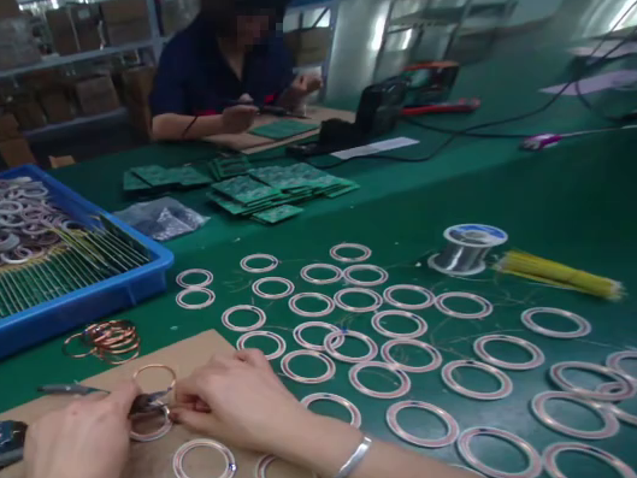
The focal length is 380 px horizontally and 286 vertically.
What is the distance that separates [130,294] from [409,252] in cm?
37.5

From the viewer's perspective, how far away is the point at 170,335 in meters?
0.40

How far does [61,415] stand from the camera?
7.65 inches

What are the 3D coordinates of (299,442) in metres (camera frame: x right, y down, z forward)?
(-0.004, 0.177, 0.236)

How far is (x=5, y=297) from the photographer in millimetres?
345

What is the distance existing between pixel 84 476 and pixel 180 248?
45.9 centimetres

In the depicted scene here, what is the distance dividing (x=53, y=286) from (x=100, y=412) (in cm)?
25.5

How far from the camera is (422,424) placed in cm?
33.6

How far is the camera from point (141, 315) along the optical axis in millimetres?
424

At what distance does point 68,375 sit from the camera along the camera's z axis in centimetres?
32.0

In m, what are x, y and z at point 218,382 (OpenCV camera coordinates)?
(-0.067, 0.142, 0.265)

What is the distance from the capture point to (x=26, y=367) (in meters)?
0.32

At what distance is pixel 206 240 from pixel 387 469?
0.47 m

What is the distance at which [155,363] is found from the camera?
1.134 feet

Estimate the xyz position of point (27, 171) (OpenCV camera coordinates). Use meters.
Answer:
(-0.562, -0.207, 0.674)

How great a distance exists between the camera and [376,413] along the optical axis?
0.34m

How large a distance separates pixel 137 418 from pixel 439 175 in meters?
0.75
